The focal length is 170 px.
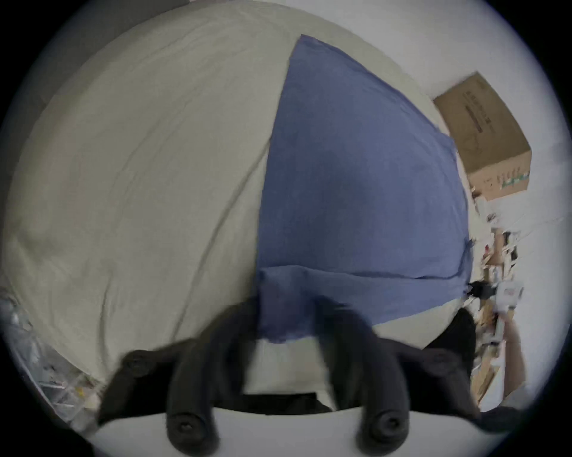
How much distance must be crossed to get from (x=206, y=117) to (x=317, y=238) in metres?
0.14

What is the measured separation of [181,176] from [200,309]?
0.09m

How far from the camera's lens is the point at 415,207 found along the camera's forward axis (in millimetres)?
180

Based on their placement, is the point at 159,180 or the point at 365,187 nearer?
the point at 159,180

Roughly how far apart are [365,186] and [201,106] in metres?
0.17

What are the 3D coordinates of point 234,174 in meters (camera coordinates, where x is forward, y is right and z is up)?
(0.115, -0.037, 0.040)

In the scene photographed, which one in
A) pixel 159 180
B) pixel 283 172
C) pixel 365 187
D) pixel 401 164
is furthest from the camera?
pixel 401 164

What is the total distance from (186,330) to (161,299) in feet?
0.09

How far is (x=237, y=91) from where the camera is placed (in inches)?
4.82

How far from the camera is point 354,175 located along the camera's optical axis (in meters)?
0.15

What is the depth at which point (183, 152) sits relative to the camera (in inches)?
3.93

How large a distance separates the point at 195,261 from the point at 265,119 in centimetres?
13.1

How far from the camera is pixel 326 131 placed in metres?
0.15

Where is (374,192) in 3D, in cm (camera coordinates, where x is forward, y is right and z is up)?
(15.8, 9.1, 3.9)

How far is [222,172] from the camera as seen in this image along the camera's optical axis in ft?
0.36

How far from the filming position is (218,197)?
0.11 meters

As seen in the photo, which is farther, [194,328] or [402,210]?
[402,210]

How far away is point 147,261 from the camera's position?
8.5 centimetres

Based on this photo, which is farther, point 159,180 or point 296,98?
point 296,98

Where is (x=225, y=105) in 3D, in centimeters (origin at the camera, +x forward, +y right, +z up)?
(11.6, -5.3, 10.8)

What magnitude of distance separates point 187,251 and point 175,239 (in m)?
0.01

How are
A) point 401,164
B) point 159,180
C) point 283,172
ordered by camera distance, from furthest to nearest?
point 401,164
point 283,172
point 159,180

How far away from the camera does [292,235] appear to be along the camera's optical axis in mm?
127
